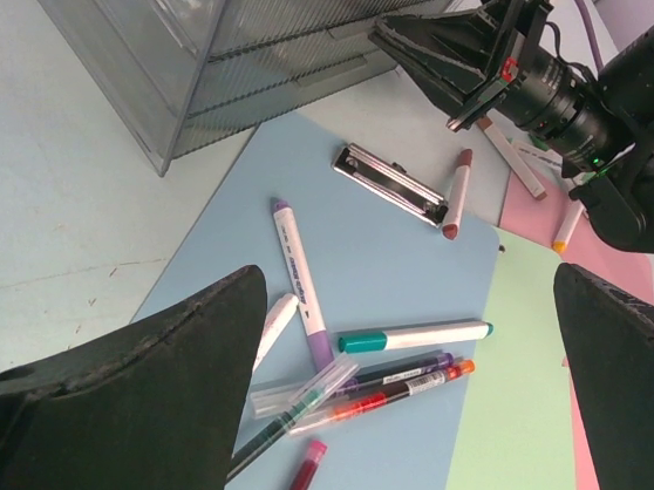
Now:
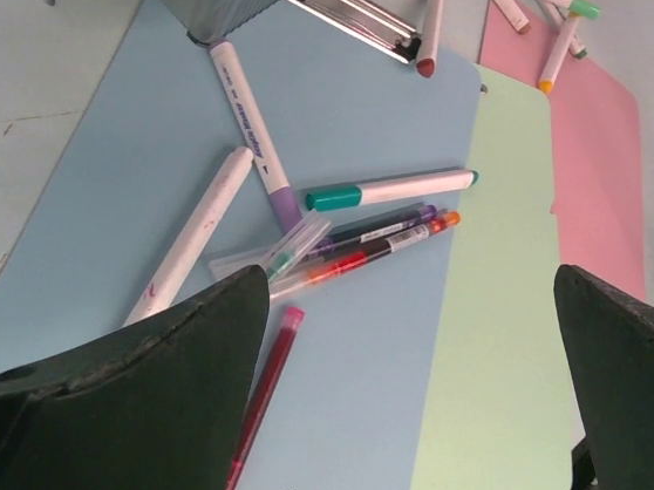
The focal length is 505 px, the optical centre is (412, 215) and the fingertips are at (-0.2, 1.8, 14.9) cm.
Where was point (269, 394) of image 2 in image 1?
out of view
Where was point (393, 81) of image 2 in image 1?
[422, 241]
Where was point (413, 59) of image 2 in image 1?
[439, 223]
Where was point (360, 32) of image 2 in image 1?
[396, 199]
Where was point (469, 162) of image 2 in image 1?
[485, 314]
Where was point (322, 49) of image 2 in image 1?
[365, 214]
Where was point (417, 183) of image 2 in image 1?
[437, 332]
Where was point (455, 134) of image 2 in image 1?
[473, 288]
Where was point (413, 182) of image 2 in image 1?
[433, 330]
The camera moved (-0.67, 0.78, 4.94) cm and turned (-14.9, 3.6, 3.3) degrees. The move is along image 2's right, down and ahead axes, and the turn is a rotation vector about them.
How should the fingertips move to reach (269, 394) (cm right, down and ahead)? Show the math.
Same point in image 1: out of view, so can't triangulate
Estimated depth ≈ 24.7 cm
Right of the camera = (x − centre x) × depth / focal length = (269 − 412) × 24.7 / 505 = -7.0 cm
Down from the camera = (y − centre y) × depth / focal length = (394 − 215) × 24.7 / 505 = 8.8 cm
From the fingertips = (right, down, depth) − fingertips = (-7.0, 8.8, 24.7) − (-0.2, 1.8, 14.9) = (-6.8, 7.0, 9.8) cm
Would closing now pinch that exact spot? no
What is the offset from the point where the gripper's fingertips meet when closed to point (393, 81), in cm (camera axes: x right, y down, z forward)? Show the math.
Same point in image 1: (422, 241)
Lens distortion: small
Corrected for the turn = (422, 241) rotated by (14.9, -3.6, -3.3) degrees = (388, 108)
Disparity in y = 108 − 81 = 27 px
Pixels from centre = 108 − 215 = -107 px
Depth = (focal length × move down − pixels from centre × move ahead) / disparity = (505 × 0.78 − (-107) × 4.94) / 27 = (393.9 − (-528.58)) / 27 = 922.48 / 27 = 34.2 cm
Right of the camera = (x − centre x) × depth / focal length = (393 − 412) × 34.2 / 505 = -1.3 cm
Down from the camera = (y − centre y) × depth / focal length = (81 − 215) × 34.2 / 505 = -9.1 cm
From the fingertips = (right, down, depth) − fingertips = (-1.3, -9.1, 34.2) − (-0.2, 1.8, 14.9) = (-1.1, -10.9, 19.3) cm
Would closing now pinch that exact spot? no
